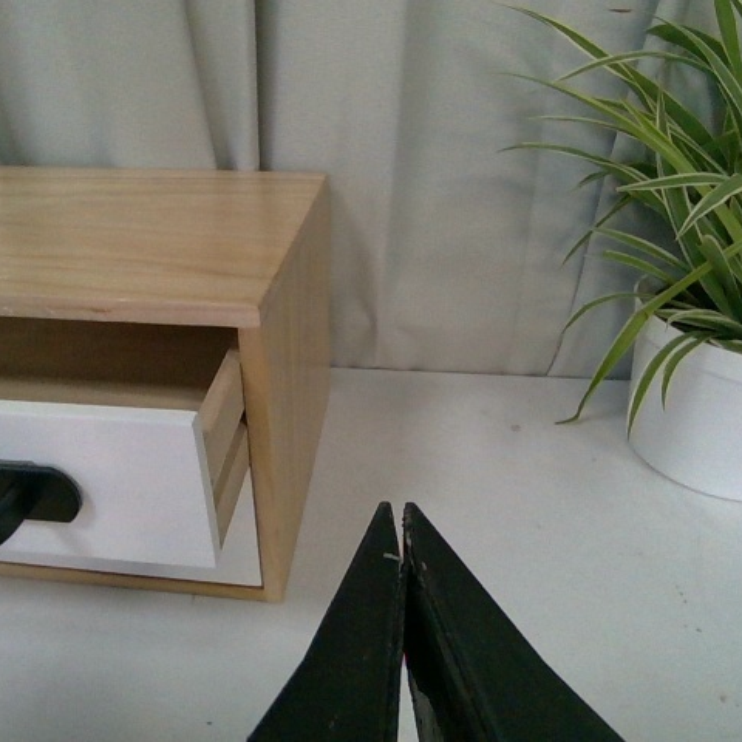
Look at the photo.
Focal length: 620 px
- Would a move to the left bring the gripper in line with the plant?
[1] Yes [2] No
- [2] No
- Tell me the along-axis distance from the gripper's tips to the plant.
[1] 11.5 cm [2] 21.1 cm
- [2] 21.1 cm
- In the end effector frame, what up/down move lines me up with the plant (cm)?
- 0.7 cm up
